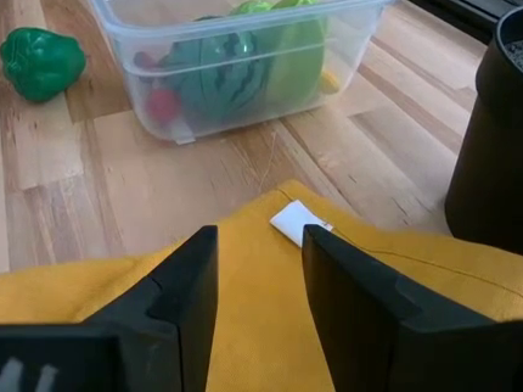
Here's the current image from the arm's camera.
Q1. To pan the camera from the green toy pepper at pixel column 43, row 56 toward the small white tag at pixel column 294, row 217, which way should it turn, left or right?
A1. right

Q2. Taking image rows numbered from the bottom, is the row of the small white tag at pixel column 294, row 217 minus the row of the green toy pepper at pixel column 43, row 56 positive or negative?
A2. negative

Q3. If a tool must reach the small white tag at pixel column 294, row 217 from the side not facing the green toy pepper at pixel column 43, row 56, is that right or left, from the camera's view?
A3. right

